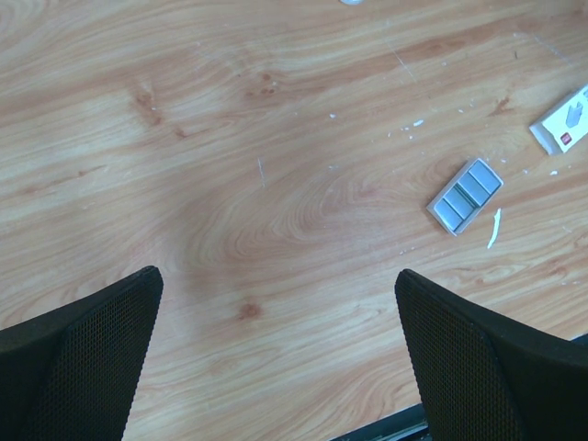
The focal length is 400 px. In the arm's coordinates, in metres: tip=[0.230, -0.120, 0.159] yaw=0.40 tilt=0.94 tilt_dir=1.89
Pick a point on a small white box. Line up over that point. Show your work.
Small white box: pixel (559, 129)
Spot straight below the gripper: (256, 261)
Gap right in the image: about 0.238 m
Gap up in the image: about 0.109 m
Image right, in the arm's axes = (cos(yaw), sin(yaw)) = (cos(0.40), sin(0.40)) = (0.921, 0.389)
Image up, in the arm's axes = (-sin(yaw), cos(yaw)) = (-0.389, 0.921)
Move = gap right * image right + gap up * image up = 0.238 * (0.921, 0.389) + 0.109 * (-0.389, 0.921) = (0.177, 0.193) m
Target = tip + move = (0.230, -0.120) + (0.177, 0.193) = (0.407, 0.073) m
Length of the move = sqrt(0.177^2 + 0.193^2) = 0.262 m
Lined up to begin with (within 0.02 m)? 0.262 >= 0.02, so no
